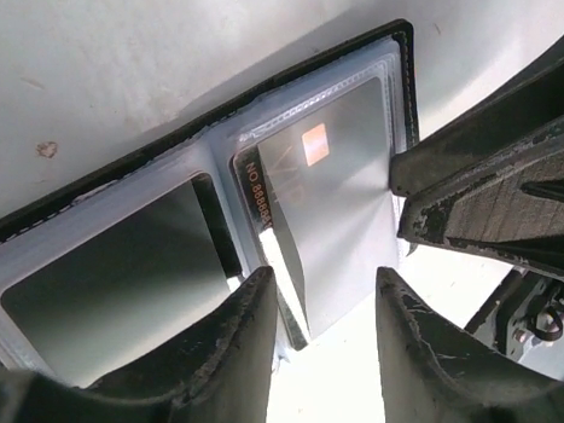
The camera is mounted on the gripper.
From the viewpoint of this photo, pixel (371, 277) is 21.1 cm away.
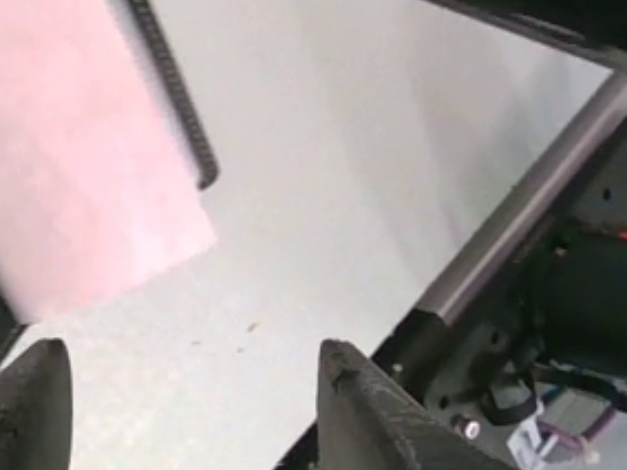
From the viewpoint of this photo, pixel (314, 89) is 34.1 cm away.
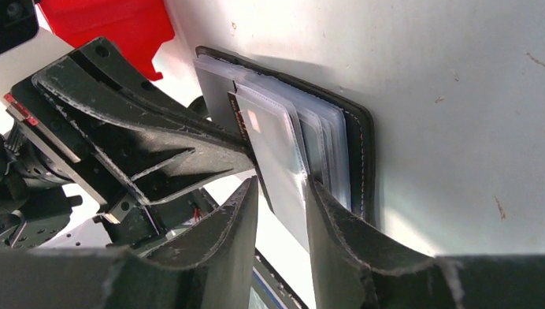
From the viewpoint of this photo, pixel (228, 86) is 18.0 cm away.
